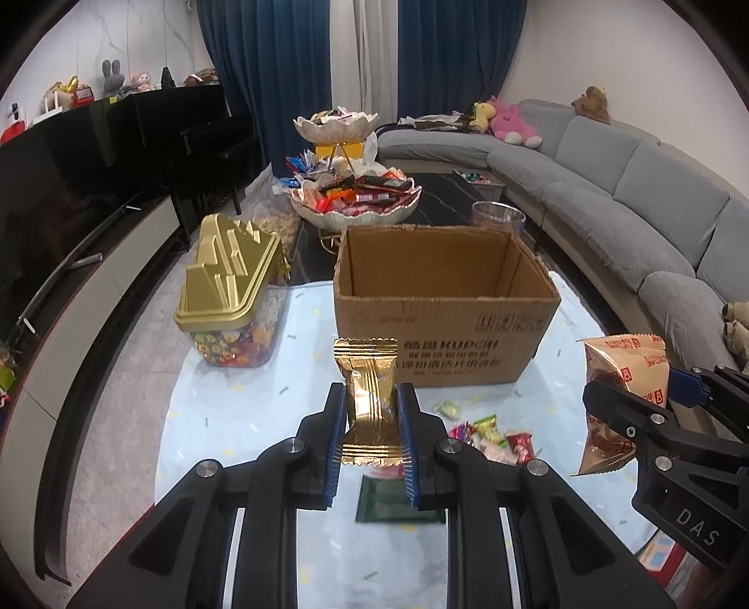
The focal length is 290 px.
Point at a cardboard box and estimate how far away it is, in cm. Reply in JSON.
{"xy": [466, 301], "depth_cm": 24.9}
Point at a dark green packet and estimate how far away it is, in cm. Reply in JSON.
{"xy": [383, 500], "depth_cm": 25.3}
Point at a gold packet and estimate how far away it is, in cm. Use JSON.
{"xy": [365, 362], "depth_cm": 12.7}
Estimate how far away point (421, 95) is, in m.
1.99
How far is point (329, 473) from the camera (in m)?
0.07
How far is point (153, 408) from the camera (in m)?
0.76
